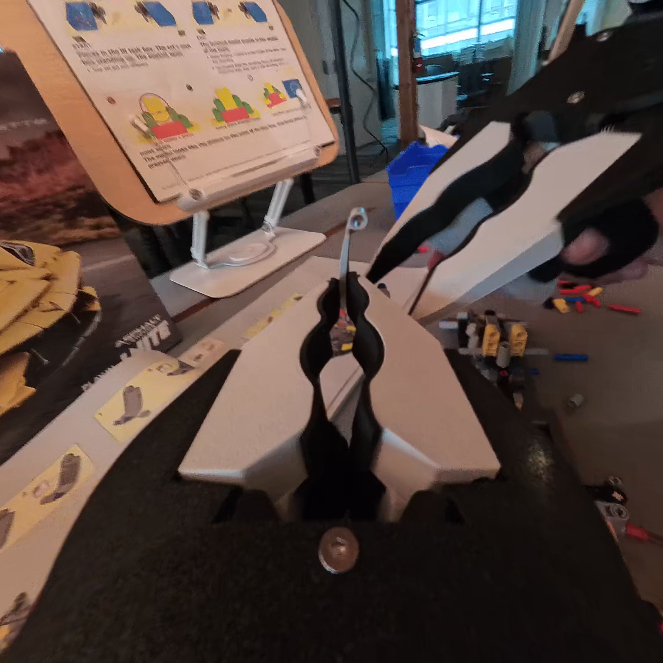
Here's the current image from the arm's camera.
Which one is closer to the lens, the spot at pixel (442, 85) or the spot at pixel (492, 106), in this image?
spot at pixel (492, 106)
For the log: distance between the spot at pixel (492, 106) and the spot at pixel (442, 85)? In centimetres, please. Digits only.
555.5
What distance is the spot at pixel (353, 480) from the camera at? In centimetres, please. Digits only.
21.2
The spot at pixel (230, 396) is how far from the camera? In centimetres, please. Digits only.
8.3
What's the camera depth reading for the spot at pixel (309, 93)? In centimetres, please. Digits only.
47.0
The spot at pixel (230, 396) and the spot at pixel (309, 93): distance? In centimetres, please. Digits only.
53.1
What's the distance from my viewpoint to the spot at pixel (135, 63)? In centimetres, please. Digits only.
34.2
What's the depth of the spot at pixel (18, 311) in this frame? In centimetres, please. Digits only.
26.0
